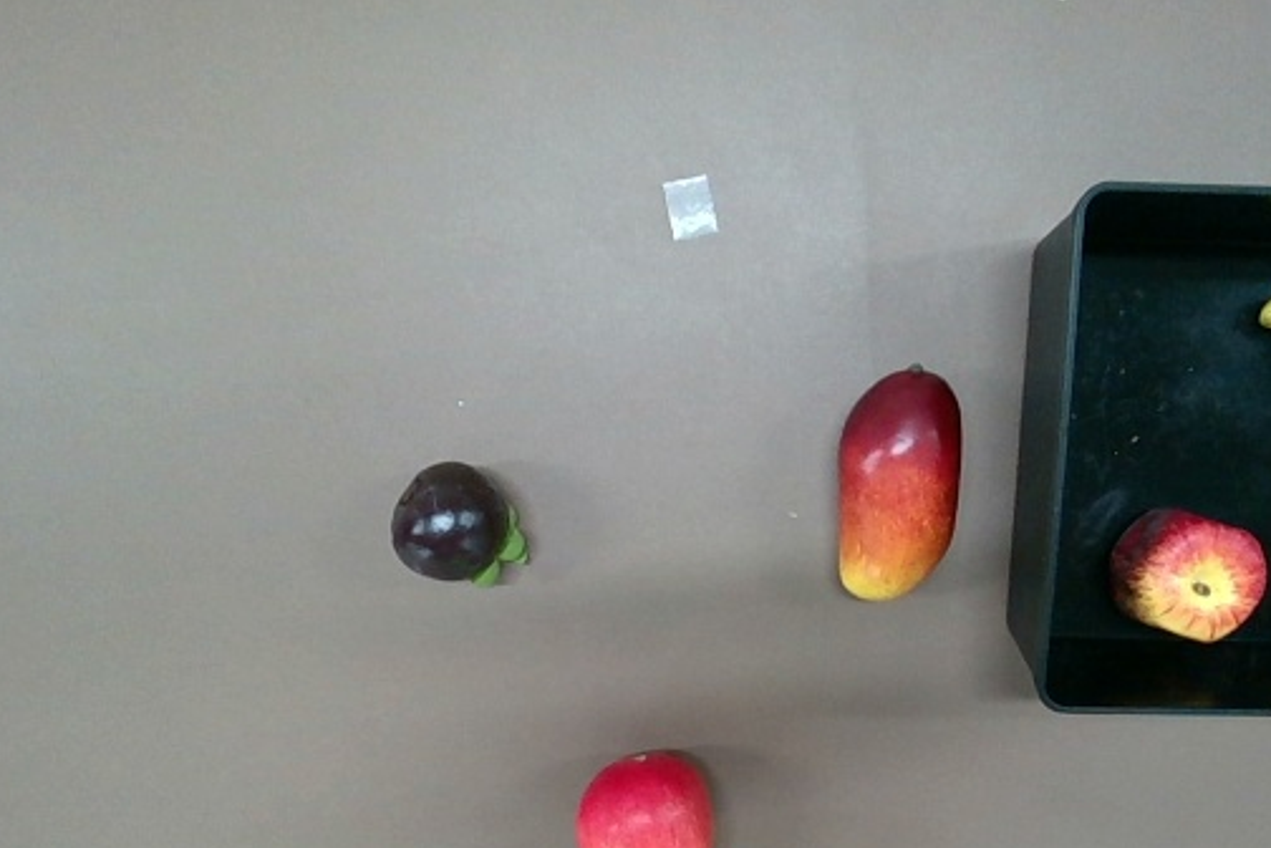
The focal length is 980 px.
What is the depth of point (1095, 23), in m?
0.493
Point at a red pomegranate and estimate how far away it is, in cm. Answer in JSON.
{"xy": [646, 824], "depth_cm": 51.0}
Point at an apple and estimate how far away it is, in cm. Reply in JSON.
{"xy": [1189, 574], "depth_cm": 48.3}
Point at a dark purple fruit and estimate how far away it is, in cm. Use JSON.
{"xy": [450, 521], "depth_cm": 49.6}
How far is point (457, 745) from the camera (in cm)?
57.7
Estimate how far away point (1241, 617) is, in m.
0.490
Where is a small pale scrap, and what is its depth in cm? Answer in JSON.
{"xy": [689, 205], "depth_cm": 51.2}
